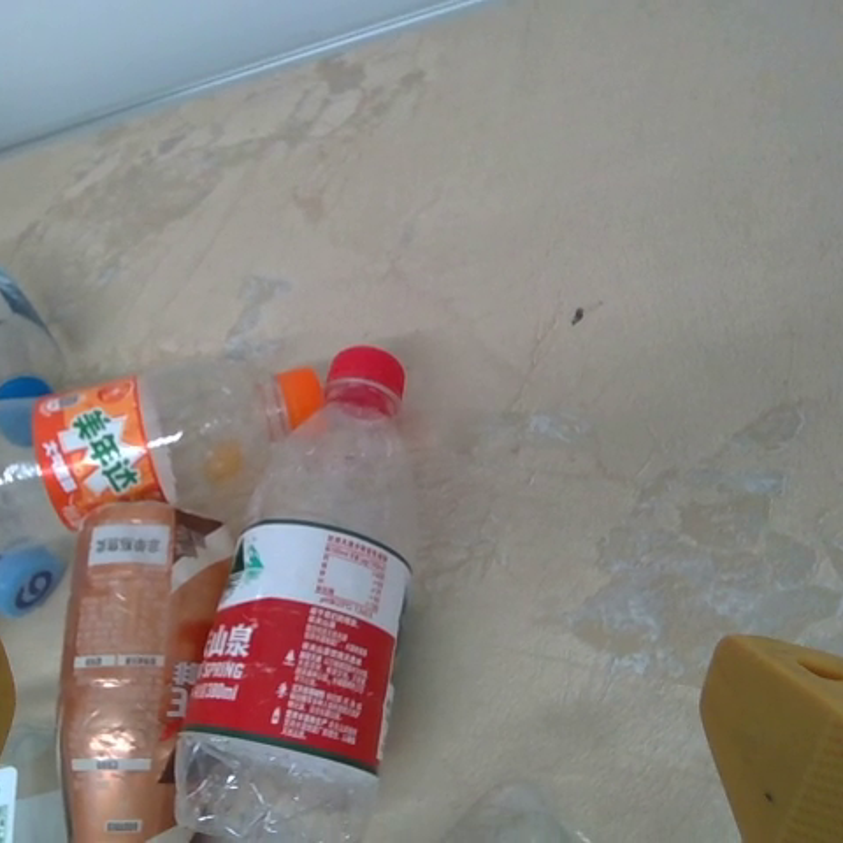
Would the test x < width / 2 evaluate to true for the orange-labelled bottle at <144, 448>? Answer: yes
To measure how far the brown-labelled bottle at <118, 668> is from the gripper, holding the tape's zero end at the brown-labelled bottle at <118, 668>, which way would the tape run as seen from the camera, left or right? Answer: right
